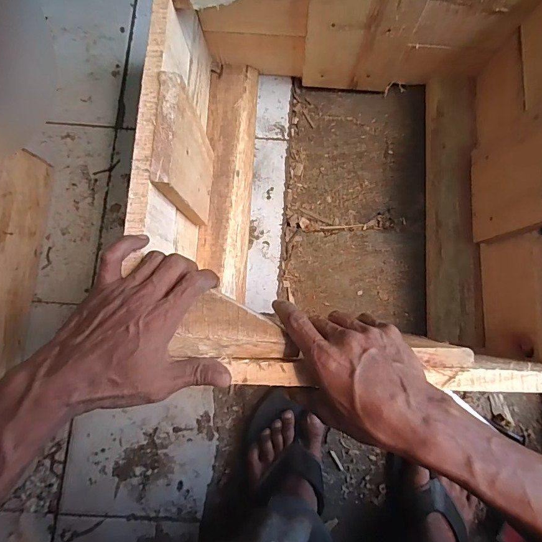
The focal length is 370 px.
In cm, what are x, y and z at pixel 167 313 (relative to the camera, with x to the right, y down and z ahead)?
(-8.5, 3.4, 31.6)

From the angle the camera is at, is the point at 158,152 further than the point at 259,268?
No

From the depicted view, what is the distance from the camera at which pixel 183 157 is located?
405 millimetres

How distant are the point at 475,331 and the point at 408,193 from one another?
243 mm

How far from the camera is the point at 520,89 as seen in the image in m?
0.458

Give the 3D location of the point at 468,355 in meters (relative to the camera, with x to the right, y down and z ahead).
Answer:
(0.185, 0.077, 0.336)

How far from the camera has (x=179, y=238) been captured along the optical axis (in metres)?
0.489

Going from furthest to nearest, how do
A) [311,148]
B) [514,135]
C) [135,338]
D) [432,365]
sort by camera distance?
[311,148] > [514,135] > [432,365] > [135,338]

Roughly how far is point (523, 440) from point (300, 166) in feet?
1.814

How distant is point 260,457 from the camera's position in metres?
0.551

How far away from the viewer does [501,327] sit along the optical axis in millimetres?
495

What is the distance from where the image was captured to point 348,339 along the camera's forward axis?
312 millimetres

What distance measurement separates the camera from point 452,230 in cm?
55.8

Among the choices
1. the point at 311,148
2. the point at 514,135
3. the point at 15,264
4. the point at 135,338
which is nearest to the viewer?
the point at 135,338

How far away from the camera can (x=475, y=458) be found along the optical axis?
266 mm

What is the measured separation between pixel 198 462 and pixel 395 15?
0.679 meters

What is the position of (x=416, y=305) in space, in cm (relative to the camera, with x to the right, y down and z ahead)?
(23.7, 5.4, 58.4)

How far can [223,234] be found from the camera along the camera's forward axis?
57.6 centimetres

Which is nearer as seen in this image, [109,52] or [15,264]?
[15,264]

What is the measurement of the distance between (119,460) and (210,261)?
31.5 centimetres

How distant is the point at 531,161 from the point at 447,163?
0.164m

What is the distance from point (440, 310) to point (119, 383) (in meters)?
0.461

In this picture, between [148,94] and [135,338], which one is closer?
[135,338]
